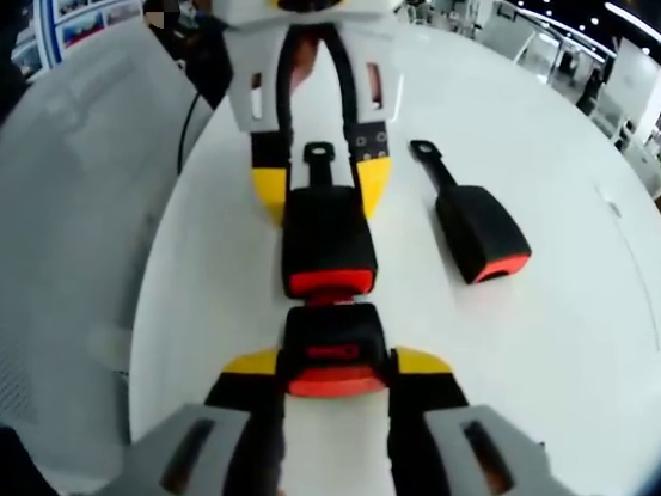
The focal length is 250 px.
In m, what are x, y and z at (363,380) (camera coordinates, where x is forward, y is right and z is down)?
(0.102, 0.015, 0.059)

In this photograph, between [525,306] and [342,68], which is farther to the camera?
[525,306]

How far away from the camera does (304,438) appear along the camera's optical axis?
0.340 feet

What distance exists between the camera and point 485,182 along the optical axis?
0.207 m

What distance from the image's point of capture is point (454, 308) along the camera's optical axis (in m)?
0.142

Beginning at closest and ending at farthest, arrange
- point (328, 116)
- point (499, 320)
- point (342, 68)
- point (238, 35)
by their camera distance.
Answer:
1. point (238, 35)
2. point (342, 68)
3. point (499, 320)
4. point (328, 116)

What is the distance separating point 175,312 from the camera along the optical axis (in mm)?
139

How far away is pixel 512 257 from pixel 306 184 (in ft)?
0.523

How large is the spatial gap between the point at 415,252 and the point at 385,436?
117 millimetres

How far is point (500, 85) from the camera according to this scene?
1.359 ft

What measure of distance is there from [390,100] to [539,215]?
0.642 ft

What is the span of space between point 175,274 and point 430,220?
190 millimetres

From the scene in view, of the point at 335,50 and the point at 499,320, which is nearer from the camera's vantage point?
the point at 335,50

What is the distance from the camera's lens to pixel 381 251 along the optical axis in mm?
164

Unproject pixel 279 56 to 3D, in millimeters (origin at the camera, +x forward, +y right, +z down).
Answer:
(100, -26, -98)

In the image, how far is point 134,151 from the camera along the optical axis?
0.595 feet

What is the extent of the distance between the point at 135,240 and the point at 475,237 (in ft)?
0.882

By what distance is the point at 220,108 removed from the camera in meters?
0.287

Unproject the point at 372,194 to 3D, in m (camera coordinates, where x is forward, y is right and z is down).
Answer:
(0.152, 0.026, -0.033)

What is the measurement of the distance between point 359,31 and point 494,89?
1.698 ft

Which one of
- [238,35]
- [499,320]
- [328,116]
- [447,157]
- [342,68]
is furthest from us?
[328,116]

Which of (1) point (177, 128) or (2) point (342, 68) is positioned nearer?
(2) point (342, 68)

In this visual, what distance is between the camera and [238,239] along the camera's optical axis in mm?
169
